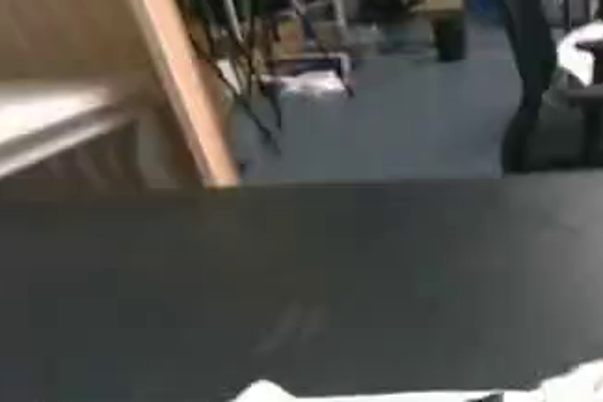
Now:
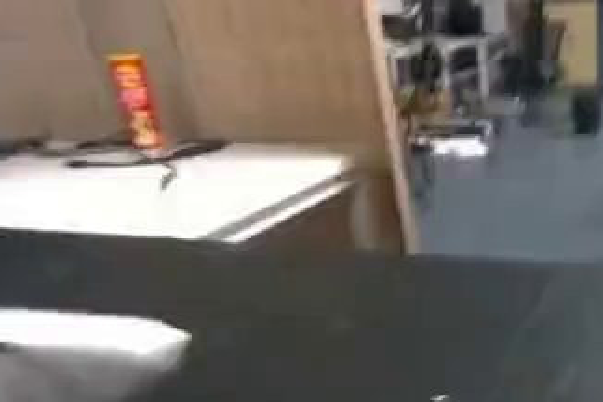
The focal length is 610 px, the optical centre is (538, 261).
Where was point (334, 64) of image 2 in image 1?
out of view
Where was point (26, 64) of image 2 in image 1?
out of view
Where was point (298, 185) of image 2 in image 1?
[40, 123]
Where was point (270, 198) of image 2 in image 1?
out of view
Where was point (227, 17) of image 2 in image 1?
out of view
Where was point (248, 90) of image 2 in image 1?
out of view
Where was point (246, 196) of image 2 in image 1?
out of view
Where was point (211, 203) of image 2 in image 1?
out of view
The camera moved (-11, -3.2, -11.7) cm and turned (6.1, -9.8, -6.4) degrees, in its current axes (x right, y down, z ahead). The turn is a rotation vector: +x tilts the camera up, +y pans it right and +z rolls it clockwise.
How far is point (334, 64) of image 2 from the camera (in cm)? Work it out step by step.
In image 1: out of view, so can't triangulate
Depth ≈ 142.1 cm
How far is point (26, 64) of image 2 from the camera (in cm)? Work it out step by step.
In image 1: out of view, so can't triangulate
Depth ≈ 157.8 cm
